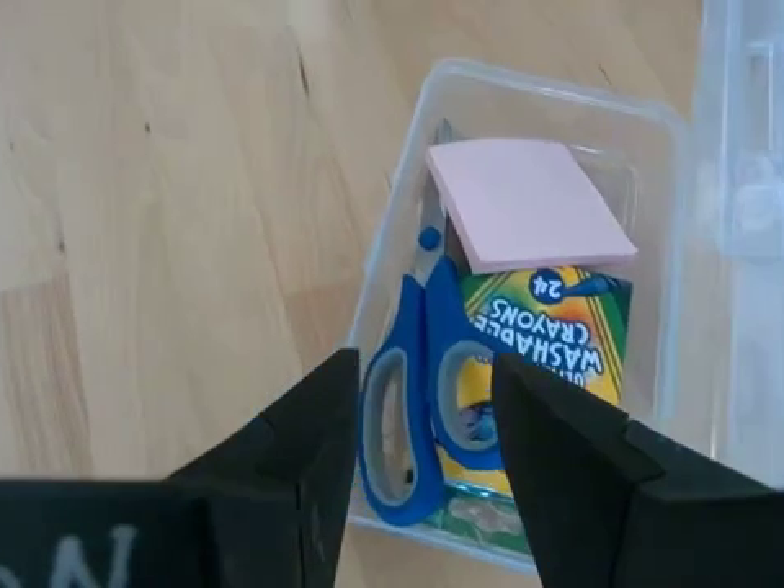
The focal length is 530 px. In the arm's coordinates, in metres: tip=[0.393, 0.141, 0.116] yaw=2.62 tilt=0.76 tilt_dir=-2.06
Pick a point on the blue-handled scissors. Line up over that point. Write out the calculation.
Blue-handled scissors: at (405, 410)
Where the gripper would land: (410, 444)
Error right in the picture ≈ -0.002 m
Error up in the picture ≈ 0.012 m
Picture right, in the arm's axes = (cos(yaw), sin(yaw)) = (cos(2.62), sin(2.62)) = (-0.867, 0.498)
Picture up, in the arm's axes = (-sin(yaw), cos(yaw)) = (-0.498, -0.867)
Move = error right × picture right + error up × picture up = -0.002 × (-0.867, 0.498) + 0.012 × (-0.498, -0.867) = (-0.004, -0.011) m
New position = tip + move = (0.393, 0.141) + (-0.004, -0.011) = (0.389, 0.130) m
Distance to move = √((-0.004)² + (-0.011)²) = 0.012 m
Lined up to begin with (within 0.02 m)? 0.012 < 0.02, so yes
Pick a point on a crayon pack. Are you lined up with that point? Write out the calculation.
Crayon pack: at (544, 345)
Where the gripper would land: (410, 444)
Error right in the picture ≈ 0.053 m
Error up in the picture ≈ 0.038 m
Picture right, in the arm's axes = (cos(yaw), sin(yaw)) = (cos(2.62), sin(2.62)) = (-0.867, 0.498)
Picture up, in the arm's axes = (-sin(yaw), cos(yaw)) = (-0.498, -0.867)
Move = error right × picture right + error up × picture up = 0.053 × (-0.867, 0.498) + 0.038 × (-0.498, -0.867) = (-0.065, -0.007) m
New position = tip + move = (0.393, 0.141) + (-0.065, -0.007) = (0.328, 0.134) m
Distance to move = √((-0.065)² + (-0.007)²) = 0.065 m
Lined up (within 0.02 m)? 0.065 ≥ 0.02, so no
